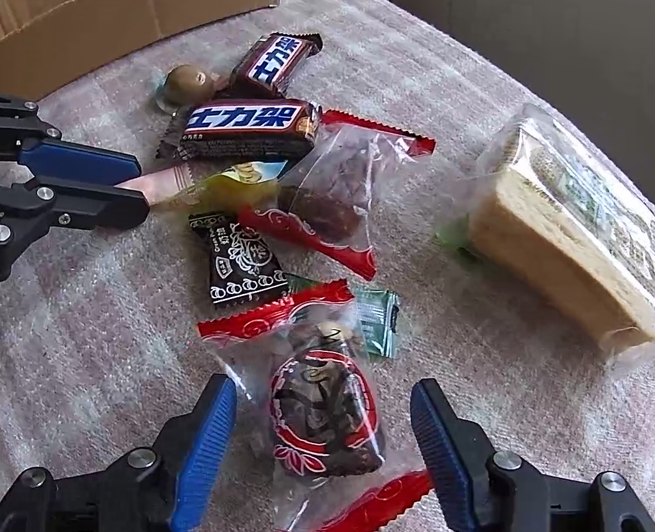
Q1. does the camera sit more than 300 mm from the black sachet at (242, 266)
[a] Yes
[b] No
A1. [b]

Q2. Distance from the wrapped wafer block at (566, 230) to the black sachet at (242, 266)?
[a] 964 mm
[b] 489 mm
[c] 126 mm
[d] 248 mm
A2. [c]

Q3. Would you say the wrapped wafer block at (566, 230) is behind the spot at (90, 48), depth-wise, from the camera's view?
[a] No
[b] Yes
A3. [a]

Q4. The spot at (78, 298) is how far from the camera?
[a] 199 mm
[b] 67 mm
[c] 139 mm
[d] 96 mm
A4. [c]

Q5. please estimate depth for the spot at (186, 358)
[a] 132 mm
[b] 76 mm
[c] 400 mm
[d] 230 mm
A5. [a]

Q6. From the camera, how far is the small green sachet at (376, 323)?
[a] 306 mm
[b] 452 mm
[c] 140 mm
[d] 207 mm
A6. [c]

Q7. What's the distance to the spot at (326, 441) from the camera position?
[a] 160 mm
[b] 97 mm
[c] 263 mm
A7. [b]

